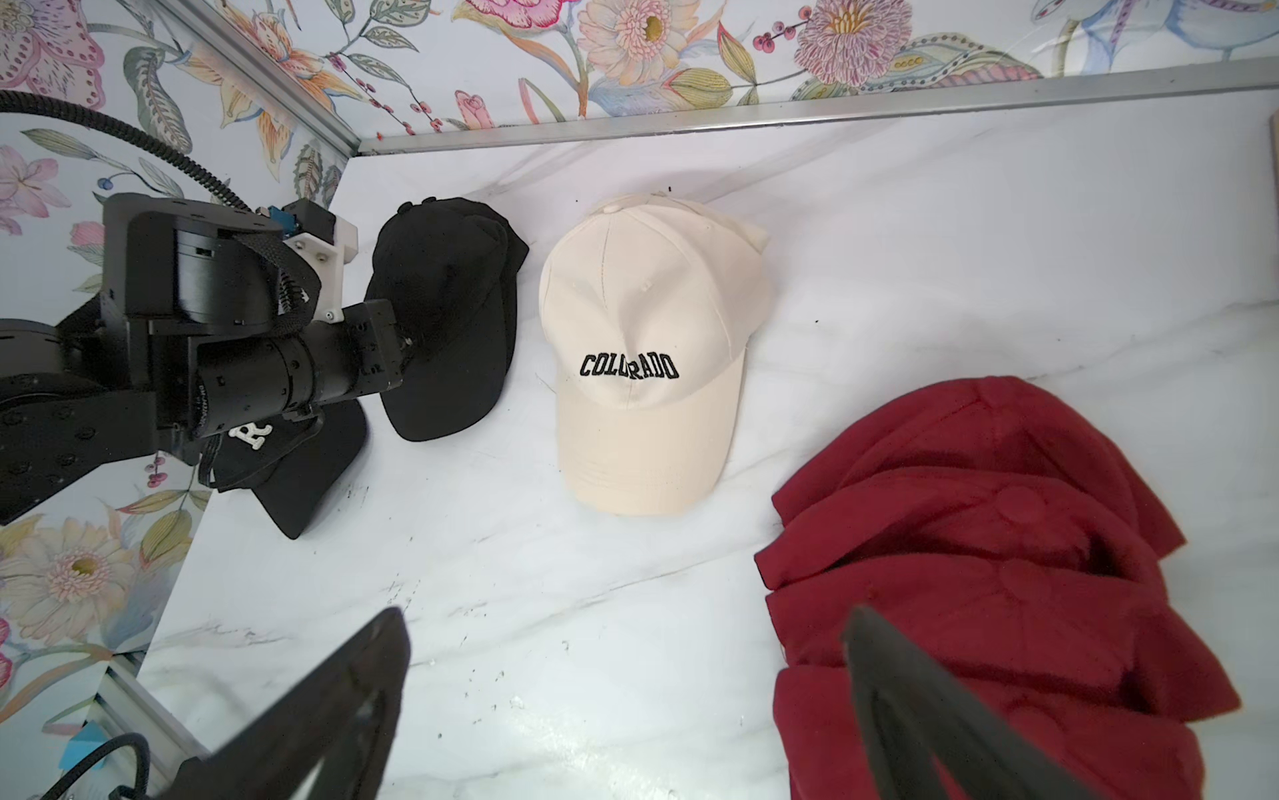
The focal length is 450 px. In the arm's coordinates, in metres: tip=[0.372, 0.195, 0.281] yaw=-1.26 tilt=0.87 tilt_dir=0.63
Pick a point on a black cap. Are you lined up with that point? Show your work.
Black cap: pixel (450, 254)
Spot straight below the gripper: (753, 583)
Gap right in the picture ~ -0.271 m
Gap up in the picture ~ 0.291 m
Picture right, in the arm's axes = (cos(yaw), sin(yaw)) = (cos(-1.26), sin(-1.26)) = (0.306, -0.952)
Picture up, in the arm's axes = (-sin(yaw), cos(yaw)) = (0.952, 0.306)
Move = gap right * picture right + gap up * picture up = -0.271 * (0.306, -0.952) + 0.291 * (0.952, 0.306) = (0.194, 0.347) m
Goal = tip + move = (0.372, 0.195) + (0.194, 0.347) = (0.566, 0.542) m
Length of the move = sqrt(0.194**2 + 0.347**2) = 0.398 m
Lined up (within 0.02 m)? 0.398 >= 0.02, so no
